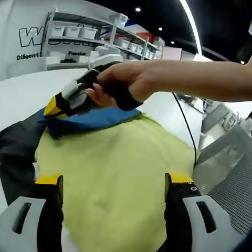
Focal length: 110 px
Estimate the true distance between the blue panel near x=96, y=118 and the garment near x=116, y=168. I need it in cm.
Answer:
Roughly 15.7cm
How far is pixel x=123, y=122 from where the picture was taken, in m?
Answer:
Roughly 0.319m
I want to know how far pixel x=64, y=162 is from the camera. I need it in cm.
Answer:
Roughly 16.2cm
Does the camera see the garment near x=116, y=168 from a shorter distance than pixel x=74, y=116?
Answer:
Yes
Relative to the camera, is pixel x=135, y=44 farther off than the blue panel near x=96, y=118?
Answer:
Yes
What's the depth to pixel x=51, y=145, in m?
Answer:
Roughly 0.178m
